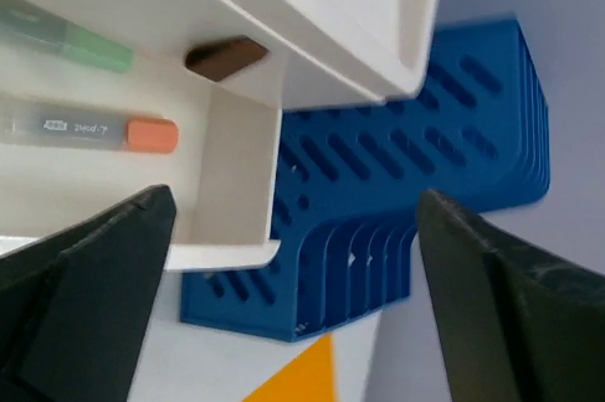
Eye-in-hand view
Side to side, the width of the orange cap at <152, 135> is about 0.02 m.
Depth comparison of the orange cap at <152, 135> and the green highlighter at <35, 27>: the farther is the orange cap.
